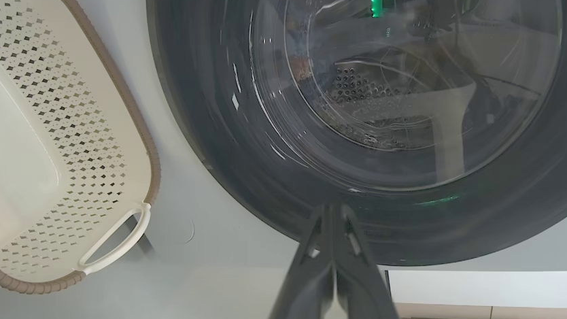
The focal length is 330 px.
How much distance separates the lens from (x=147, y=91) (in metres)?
0.424

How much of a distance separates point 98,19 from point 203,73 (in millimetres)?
141

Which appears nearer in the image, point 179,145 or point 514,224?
point 514,224

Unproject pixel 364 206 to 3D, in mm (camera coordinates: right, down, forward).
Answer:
(98, 56, 389)

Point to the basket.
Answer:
(122,97)

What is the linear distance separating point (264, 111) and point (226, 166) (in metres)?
0.078

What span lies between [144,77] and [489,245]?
1.439 ft

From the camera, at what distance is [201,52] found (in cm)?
34.5

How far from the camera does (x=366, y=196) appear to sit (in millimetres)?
390

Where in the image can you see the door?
(420, 84)

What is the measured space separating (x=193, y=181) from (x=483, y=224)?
0.370m

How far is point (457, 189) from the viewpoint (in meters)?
0.350

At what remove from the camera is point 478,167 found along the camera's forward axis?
0.340 m

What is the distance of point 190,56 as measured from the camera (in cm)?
34.6

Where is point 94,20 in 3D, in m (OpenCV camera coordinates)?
(-0.205, -0.152, 0.393)

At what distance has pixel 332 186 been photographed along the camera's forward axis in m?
0.403
